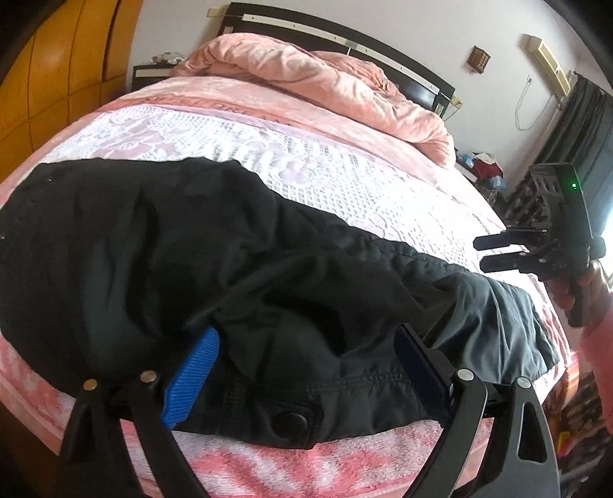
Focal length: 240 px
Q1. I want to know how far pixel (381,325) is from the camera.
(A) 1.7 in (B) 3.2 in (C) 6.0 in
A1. (C) 6.0 in

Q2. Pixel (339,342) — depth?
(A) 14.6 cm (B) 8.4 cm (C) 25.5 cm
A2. (A) 14.6 cm

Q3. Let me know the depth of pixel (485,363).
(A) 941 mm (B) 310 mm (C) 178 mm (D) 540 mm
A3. (C) 178 mm

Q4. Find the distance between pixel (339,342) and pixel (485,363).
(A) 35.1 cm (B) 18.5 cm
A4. (B) 18.5 cm

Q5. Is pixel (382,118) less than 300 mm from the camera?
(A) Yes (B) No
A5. (B) No

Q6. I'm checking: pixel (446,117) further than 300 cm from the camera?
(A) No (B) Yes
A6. (A) No

